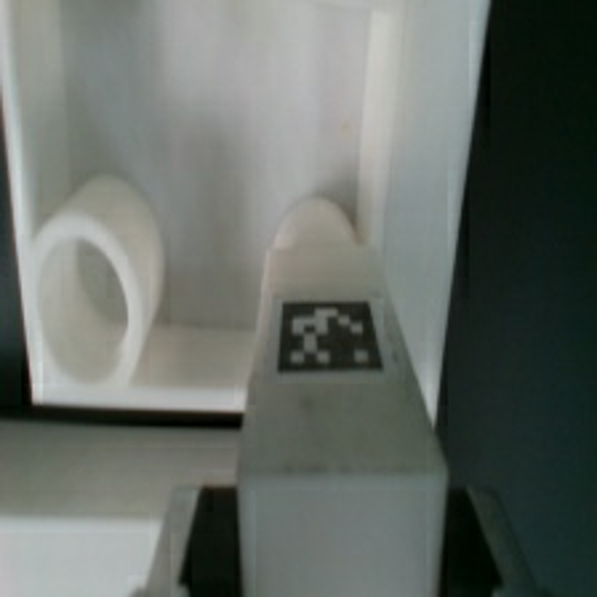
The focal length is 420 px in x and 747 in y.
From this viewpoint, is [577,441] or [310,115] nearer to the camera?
[310,115]

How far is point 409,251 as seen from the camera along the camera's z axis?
0.400 feet

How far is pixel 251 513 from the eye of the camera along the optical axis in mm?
66

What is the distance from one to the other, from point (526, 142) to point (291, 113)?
3.19 inches

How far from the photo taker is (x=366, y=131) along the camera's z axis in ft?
0.443

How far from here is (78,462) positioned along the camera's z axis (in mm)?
149

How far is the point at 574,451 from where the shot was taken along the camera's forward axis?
174mm

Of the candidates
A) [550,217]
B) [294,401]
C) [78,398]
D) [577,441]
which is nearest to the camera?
[294,401]

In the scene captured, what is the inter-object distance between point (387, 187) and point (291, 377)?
0.054 meters

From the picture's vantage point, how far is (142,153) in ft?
0.456

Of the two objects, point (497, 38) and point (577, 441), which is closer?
point (497, 38)

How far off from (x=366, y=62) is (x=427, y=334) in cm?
5.3

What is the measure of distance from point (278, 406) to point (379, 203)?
0.058 metres

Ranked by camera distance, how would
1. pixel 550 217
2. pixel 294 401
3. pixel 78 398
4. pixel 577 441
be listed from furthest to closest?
pixel 577 441 > pixel 550 217 > pixel 78 398 > pixel 294 401

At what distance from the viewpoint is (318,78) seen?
137 mm

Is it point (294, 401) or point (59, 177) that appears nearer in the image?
point (294, 401)

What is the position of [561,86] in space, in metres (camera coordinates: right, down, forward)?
(0.087, -0.039, 0.142)

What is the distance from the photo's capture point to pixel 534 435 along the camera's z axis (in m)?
0.172

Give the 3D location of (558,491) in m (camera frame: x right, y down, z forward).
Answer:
(0.108, 0.047, 0.178)

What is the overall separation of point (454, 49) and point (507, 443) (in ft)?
0.338

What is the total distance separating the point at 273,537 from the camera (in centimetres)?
6.7

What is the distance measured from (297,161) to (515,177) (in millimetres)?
77

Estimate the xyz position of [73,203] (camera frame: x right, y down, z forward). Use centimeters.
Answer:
(-6.5, -1.4, 12.0)
